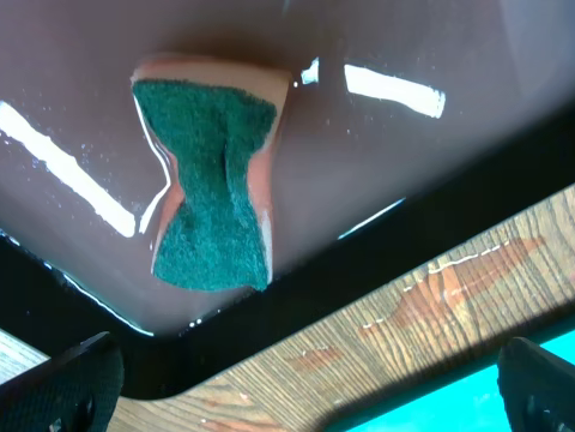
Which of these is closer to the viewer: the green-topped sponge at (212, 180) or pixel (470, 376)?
green-topped sponge at (212, 180)
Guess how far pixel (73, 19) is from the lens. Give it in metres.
0.137
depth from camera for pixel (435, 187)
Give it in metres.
0.178
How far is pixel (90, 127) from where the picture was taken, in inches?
6.2
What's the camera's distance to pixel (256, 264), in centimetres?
16.0
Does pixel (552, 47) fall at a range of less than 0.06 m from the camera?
nope
